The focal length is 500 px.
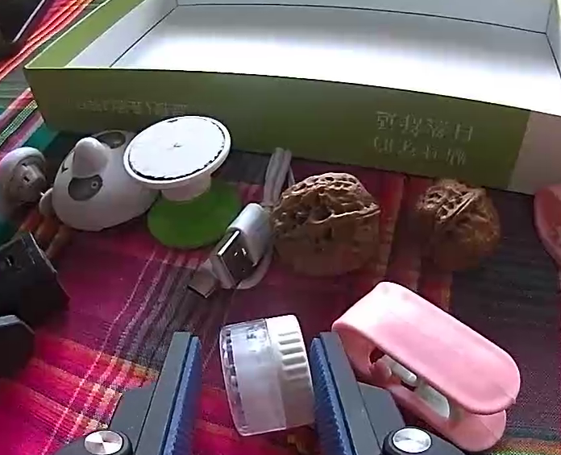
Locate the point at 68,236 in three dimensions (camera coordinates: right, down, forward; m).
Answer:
(-0.078, 0.003, 0.171)

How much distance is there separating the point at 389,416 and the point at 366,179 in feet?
0.341

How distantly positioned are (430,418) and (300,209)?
0.066m

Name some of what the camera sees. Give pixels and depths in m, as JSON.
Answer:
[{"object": "small white round jar", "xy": [267, 376], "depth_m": 0.105}, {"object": "box", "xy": [295, 110], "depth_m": 0.169}]

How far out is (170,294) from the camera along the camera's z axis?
0.493 ft

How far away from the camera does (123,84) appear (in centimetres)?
18.3

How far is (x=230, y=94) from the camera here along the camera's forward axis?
17.2cm

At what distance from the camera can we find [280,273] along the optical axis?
0.152 m

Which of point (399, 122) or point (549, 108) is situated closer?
point (399, 122)

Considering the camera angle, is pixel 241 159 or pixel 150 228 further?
pixel 241 159

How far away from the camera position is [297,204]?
13.7 centimetres

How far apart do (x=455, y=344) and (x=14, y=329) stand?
0.381ft

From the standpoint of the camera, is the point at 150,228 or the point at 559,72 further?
the point at 559,72

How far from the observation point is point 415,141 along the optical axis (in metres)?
0.162

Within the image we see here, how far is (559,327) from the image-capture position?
129 millimetres

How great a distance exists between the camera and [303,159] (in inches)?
7.33

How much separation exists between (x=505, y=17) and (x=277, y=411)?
0.252 m

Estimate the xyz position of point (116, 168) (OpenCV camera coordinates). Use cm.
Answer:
(-5.7, -2.0, 16.5)
